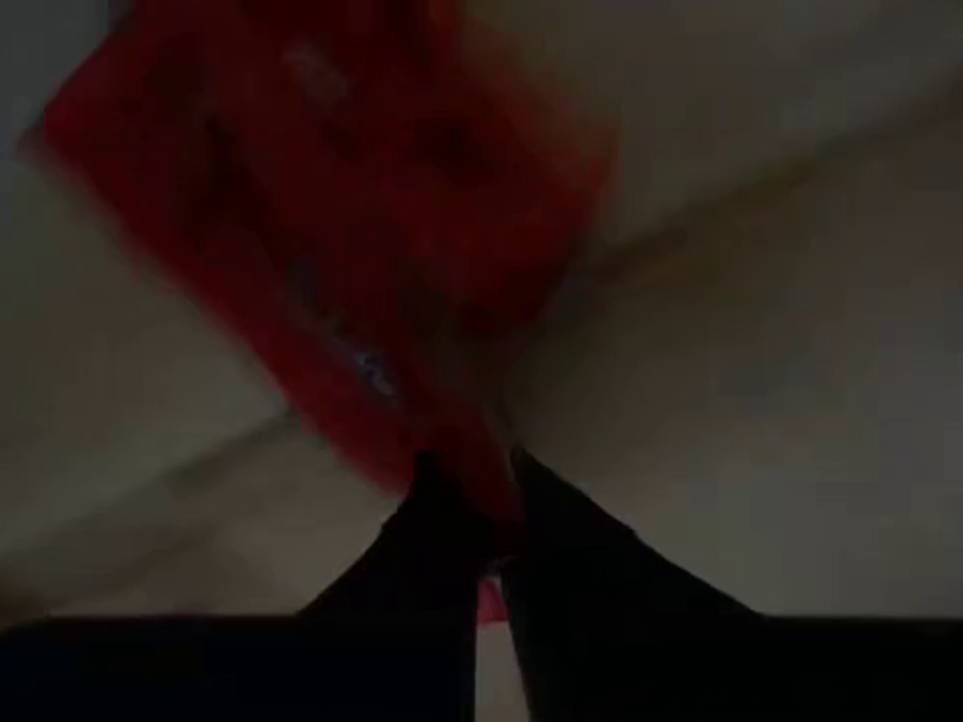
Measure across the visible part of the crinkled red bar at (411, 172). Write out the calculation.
Physical size: about 5.3 cm
Edge pixels: (242, 336), (516, 72)
Apparent size = sqrt((516 - 242)^2 + (336 - 72)^2) = 380 px
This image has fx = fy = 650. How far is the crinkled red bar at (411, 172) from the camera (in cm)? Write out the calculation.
Depth = focal length * physical size / apparent size = 650 * 5.3 / 380 = 9.1 cm
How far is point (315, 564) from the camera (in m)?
0.123
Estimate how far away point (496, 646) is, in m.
0.136
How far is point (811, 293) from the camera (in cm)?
9.8
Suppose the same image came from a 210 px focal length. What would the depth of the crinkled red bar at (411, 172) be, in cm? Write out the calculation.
Depth = focal length * physical size / apparent size = 210 * 5.3 / 380 = 2.9 cm
